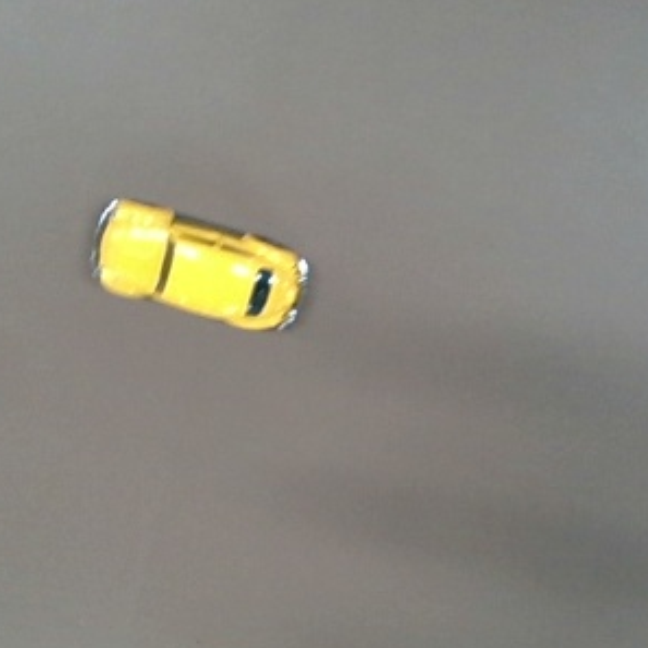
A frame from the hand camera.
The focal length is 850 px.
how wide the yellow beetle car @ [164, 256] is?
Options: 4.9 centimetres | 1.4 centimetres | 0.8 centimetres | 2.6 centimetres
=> 4.9 centimetres
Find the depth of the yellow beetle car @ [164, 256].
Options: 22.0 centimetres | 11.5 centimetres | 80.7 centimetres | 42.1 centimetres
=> 42.1 centimetres
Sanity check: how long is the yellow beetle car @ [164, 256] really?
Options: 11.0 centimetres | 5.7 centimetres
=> 11.0 centimetres
